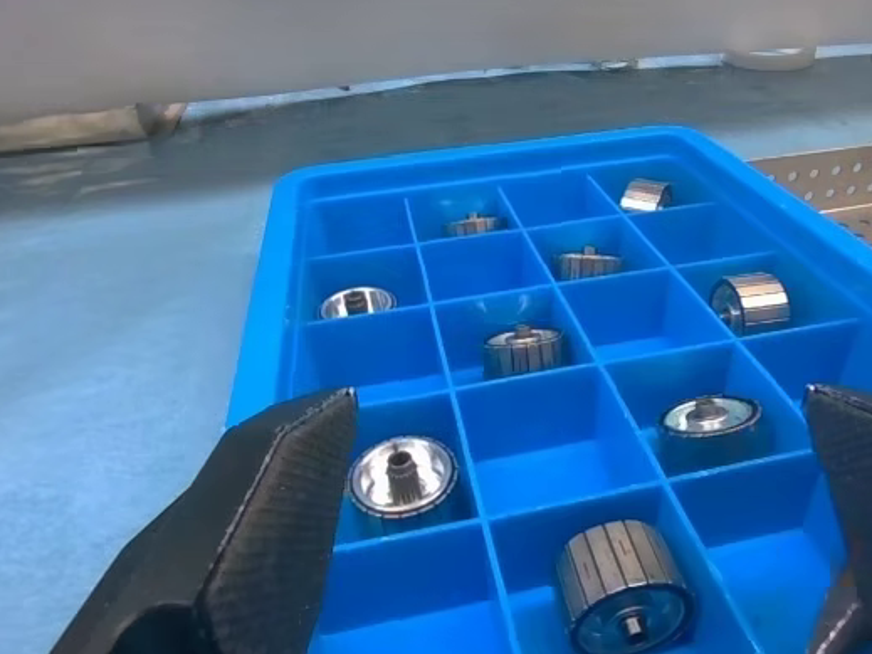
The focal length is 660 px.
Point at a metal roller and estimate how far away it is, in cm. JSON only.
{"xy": [525, 348], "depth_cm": 25.2}
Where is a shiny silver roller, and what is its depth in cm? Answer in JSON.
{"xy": [625, 595], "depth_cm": 16.6}
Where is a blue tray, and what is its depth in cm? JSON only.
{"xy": [437, 648], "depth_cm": 18.3}
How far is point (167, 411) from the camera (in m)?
0.285
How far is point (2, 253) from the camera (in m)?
0.434
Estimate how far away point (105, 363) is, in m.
0.318
